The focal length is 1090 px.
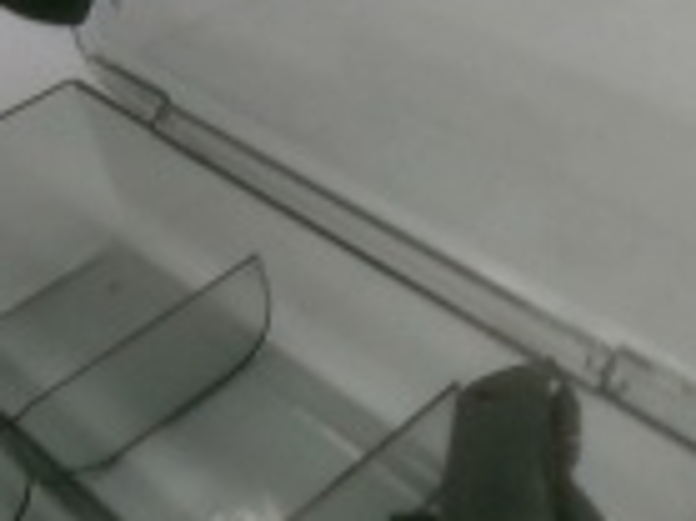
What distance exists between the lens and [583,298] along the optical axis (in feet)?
0.598

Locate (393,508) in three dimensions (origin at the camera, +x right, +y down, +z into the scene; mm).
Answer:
(9, 48, 207)

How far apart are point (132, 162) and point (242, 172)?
0.046m

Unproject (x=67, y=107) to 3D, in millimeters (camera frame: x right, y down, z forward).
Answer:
(-61, -33, 261)

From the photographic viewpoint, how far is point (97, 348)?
0.853ft

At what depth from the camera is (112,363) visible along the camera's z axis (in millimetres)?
224

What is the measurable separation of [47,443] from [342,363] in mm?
61

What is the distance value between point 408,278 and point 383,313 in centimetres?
1.9

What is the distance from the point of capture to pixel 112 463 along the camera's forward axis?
23.1 cm

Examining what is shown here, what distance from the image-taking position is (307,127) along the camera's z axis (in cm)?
22.4

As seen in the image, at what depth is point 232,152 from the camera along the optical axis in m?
0.234

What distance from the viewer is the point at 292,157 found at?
231 millimetres

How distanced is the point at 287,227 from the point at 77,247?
7.0cm

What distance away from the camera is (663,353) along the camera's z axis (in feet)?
0.562
